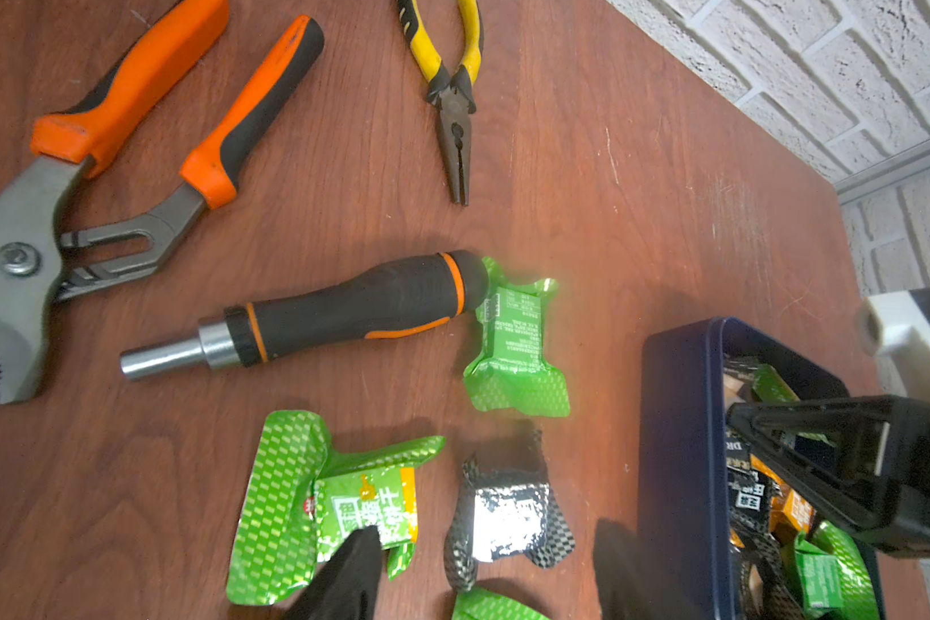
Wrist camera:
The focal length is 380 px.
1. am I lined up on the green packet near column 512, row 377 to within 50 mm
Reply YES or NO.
YES.
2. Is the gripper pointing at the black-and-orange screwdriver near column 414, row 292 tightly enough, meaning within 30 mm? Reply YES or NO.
NO.
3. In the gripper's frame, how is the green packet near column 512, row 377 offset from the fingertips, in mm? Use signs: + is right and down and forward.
[12, 34, 114]
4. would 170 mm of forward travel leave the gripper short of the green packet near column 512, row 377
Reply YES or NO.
NO.
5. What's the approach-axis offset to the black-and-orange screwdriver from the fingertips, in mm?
103
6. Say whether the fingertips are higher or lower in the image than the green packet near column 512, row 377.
Lower.
